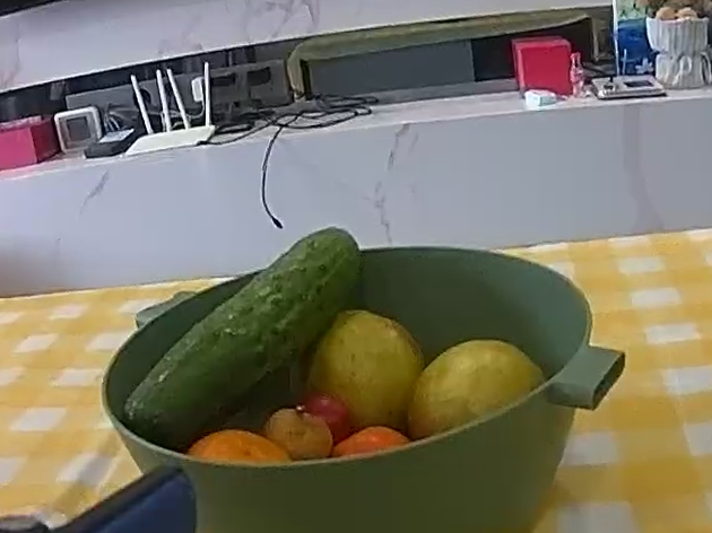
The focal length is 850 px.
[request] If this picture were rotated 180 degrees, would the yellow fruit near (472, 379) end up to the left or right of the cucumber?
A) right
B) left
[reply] B
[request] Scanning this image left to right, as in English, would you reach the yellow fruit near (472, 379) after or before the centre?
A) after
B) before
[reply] A
